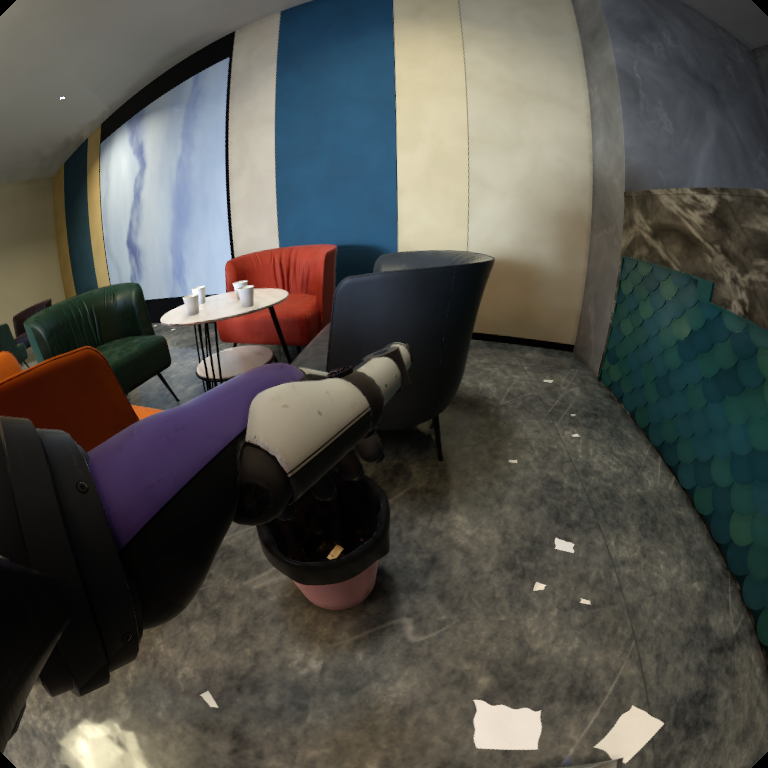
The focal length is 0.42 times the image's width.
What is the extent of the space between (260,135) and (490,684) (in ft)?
11.359

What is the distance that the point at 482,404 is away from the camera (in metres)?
1.547

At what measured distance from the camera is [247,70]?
5.609 ft

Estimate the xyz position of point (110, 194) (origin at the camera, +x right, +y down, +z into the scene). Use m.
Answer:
(-3.719, -2.577, 2.666)

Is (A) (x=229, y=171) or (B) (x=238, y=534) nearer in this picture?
(B) (x=238, y=534)

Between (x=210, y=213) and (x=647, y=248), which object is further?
(x=210, y=213)

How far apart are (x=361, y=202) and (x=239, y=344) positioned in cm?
147.2

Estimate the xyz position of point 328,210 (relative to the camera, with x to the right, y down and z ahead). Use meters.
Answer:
(-0.434, -1.355, 2.228)

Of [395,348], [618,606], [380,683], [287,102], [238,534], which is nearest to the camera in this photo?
[395,348]

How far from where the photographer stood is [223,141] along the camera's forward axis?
210.4 cm

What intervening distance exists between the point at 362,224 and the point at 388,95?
107.4 centimetres

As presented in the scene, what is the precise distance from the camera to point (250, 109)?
1913 mm

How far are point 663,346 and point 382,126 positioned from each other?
227.2 cm

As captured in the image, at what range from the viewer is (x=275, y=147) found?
205.8 cm

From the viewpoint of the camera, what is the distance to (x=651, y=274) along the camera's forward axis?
1139mm

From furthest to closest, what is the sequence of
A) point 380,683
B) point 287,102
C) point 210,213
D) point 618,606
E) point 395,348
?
point 210,213, point 287,102, point 618,606, point 380,683, point 395,348

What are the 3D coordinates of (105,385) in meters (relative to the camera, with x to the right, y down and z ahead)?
(-0.532, 0.003, 0.450)

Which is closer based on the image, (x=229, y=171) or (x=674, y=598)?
(x=674, y=598)

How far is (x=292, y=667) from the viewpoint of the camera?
20.15 inches

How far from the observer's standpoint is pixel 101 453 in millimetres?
71

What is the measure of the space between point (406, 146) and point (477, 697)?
277.1cm

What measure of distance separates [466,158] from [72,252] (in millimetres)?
6338

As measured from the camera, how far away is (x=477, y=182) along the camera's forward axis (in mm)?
1851
